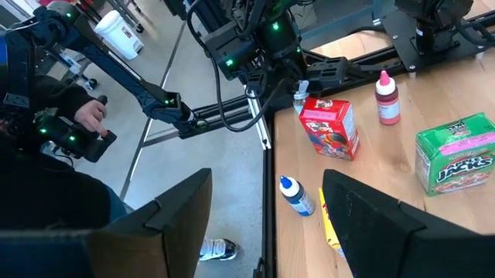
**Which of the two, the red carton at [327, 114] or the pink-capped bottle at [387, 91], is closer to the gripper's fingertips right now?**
The red carton

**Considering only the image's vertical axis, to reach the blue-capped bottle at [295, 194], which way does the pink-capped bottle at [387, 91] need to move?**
Down

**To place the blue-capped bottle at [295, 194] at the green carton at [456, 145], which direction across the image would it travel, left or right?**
Right

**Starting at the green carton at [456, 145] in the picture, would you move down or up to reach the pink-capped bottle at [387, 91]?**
Up

